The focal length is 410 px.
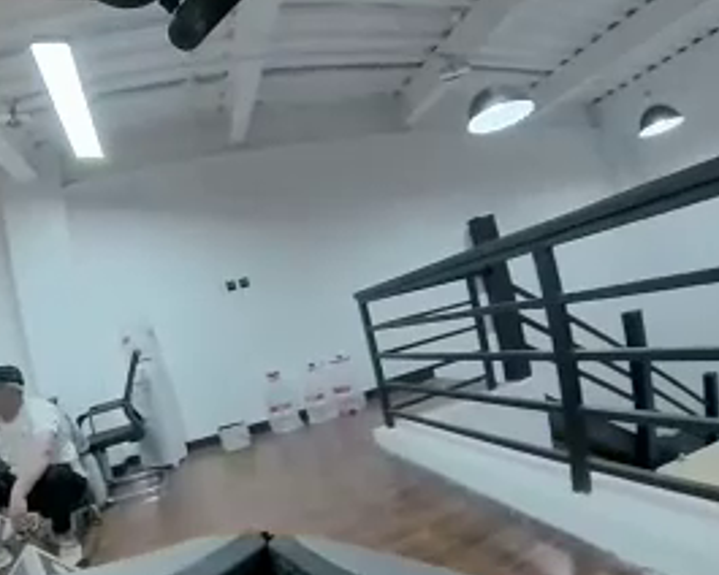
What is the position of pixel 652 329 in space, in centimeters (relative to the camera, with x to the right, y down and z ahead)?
(376.3, 44.6, 490.9)

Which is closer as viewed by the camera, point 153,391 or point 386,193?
point 153,391

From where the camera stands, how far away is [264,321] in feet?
11.362

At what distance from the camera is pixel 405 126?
4.344 m

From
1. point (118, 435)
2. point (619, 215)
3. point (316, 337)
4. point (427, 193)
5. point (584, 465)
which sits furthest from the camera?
point (427, 193)

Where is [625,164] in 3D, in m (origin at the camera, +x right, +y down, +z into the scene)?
(3.790, -1.773, 5.532)

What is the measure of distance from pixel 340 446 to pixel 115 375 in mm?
1905

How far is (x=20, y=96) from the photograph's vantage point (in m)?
2.212

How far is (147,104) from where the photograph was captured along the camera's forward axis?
301.7cm

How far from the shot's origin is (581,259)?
4854 millimetres

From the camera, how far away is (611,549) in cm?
100.9

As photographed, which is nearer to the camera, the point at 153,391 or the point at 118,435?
the point at 118,435

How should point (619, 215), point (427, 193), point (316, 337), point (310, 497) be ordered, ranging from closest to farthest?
point (619, 215), point (310, 497), point (316, 337), point (427, 193)

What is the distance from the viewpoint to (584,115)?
18.511ft

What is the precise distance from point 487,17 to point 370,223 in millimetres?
2028

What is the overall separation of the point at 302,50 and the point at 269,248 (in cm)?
167.3

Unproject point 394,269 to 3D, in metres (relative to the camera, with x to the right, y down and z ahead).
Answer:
(0.342, -0.172, 4.030)

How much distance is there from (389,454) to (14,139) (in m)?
3.404

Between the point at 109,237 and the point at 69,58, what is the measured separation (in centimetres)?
179.0

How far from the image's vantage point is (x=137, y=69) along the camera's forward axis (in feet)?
8.436

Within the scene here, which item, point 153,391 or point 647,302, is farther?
point 647,302

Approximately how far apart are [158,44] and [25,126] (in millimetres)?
1298

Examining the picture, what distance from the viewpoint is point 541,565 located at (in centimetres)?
103.1
